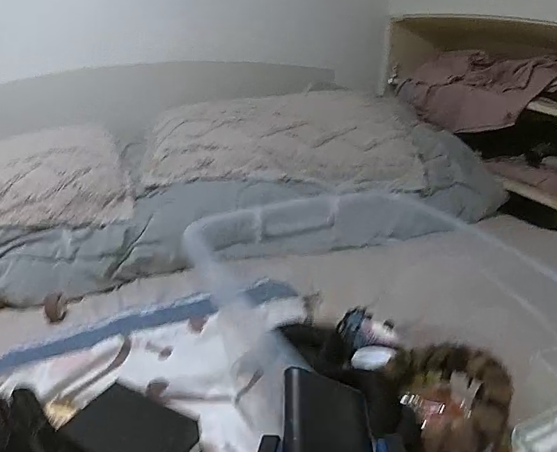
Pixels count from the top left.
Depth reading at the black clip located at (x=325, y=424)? Approx. 10.7 centimeters.
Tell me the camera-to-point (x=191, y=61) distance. Approx. 112.0 centimeters.
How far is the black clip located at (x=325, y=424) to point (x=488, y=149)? Approx. 135.4 centimeters.
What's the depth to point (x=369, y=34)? Approx. 136.3 centimeters.
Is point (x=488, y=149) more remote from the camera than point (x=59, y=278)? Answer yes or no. Yes.
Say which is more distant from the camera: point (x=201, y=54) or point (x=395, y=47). Point (x=395, y=47).
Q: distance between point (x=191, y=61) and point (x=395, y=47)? Approx. 71.2 centimeters.
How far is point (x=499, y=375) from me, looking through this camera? Approx. 29.2 centimeters.
